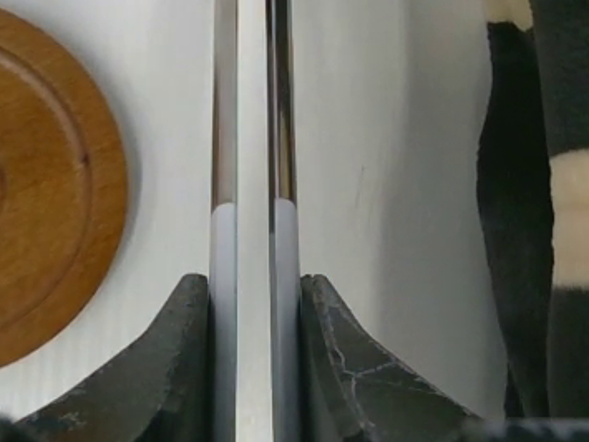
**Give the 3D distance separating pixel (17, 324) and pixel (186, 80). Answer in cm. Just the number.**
9.0

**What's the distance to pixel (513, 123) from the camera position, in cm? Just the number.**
22.9

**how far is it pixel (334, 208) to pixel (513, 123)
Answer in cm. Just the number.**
6.3

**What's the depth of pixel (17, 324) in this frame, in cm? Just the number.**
20.3

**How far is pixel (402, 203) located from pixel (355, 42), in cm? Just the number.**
5.7

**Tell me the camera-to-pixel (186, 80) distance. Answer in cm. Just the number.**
22.5

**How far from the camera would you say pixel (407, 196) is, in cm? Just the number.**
24.7

